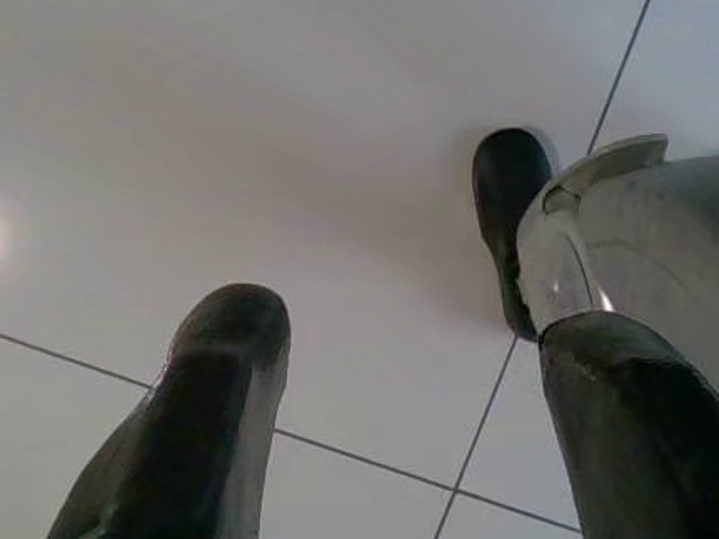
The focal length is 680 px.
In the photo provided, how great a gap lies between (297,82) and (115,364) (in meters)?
0.332

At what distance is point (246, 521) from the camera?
72mm

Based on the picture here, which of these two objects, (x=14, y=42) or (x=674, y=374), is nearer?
(x=674, y=374)

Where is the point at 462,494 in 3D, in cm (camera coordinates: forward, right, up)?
(69.1, 10.3, -22.6)

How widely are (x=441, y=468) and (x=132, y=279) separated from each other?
1.170 feet

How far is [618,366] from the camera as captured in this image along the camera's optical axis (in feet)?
0.256

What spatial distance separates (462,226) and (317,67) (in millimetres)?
192

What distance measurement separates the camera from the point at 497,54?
0.587 metres

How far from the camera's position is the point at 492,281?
2.091ft

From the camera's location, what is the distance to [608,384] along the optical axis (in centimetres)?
7.8

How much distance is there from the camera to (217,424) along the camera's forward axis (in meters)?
0.065

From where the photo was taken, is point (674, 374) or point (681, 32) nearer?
point (674, 374)

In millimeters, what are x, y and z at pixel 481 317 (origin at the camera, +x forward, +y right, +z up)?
(648, 114, -45)

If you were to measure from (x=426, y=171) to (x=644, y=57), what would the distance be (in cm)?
20.6

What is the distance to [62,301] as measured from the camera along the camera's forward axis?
673 millimetres

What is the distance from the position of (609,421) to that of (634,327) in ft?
0.059

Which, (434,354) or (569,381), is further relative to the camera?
(434,354)

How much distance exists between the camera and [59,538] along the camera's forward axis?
60 mm

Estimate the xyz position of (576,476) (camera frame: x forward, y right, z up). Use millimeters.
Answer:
(92, 29, -28)

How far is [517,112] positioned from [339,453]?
1.218ft

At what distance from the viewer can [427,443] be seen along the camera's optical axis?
0.683 metres
